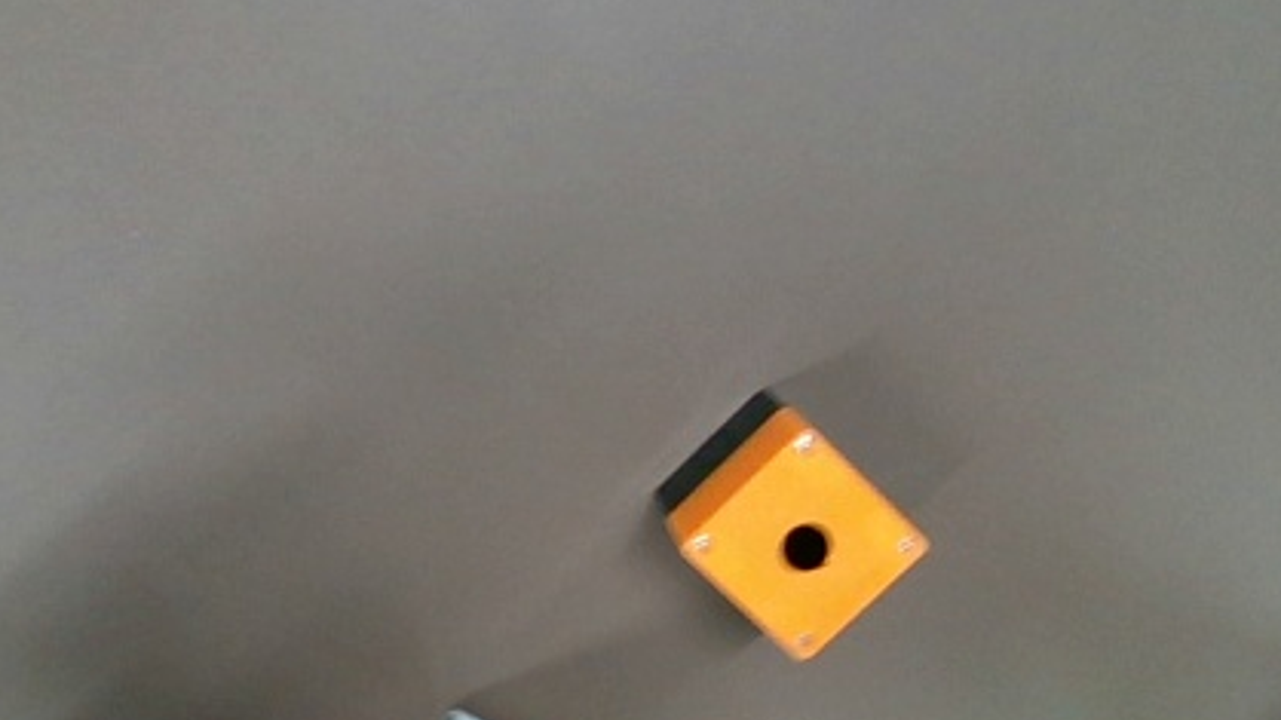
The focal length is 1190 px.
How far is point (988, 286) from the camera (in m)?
0.53
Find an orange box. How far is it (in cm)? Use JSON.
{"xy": [770, 510], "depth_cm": 47.9}
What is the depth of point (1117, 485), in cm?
55.3
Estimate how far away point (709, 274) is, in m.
0.52
